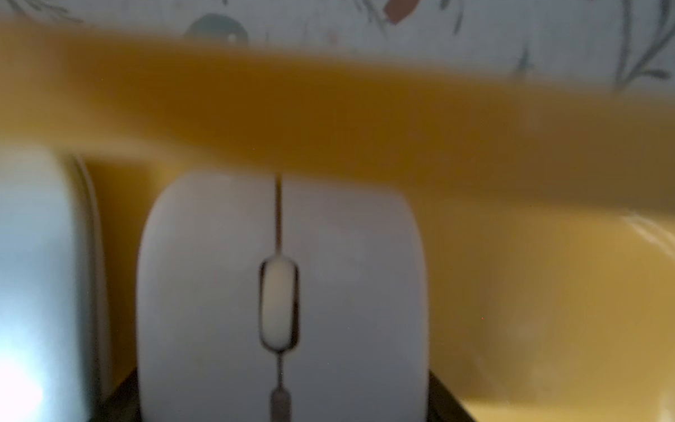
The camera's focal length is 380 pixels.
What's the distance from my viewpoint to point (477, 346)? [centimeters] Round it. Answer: 10
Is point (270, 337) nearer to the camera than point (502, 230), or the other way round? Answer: point (270, 337)
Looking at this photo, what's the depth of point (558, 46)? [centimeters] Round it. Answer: 9
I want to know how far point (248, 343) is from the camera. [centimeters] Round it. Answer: 7
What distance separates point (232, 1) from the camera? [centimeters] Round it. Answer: 7
